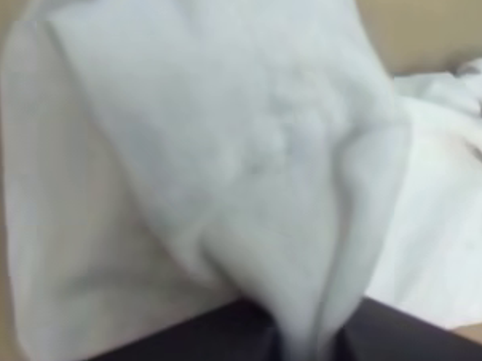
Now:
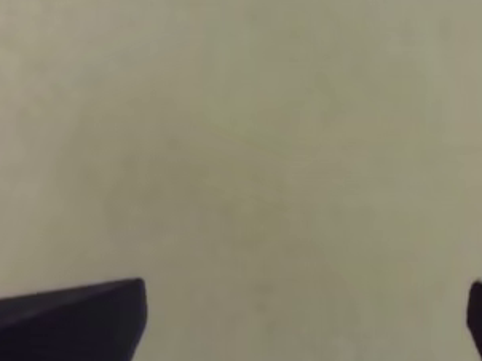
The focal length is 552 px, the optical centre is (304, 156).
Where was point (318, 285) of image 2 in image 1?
out of view
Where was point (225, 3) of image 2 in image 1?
out of view
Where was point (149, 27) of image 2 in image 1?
out of view
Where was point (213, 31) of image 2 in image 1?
out of view
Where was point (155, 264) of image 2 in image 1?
out of view
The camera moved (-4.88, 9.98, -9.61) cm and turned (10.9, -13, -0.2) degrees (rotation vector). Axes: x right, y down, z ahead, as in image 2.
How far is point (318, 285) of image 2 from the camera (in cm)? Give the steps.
Same point in image 1: out of view, so can't triangulate
Depth by eye: about 28.4 cm
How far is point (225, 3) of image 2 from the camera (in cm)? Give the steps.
Same point in image 1: out of view, so can't triangulate
Depth by eye: about 29.5 cm
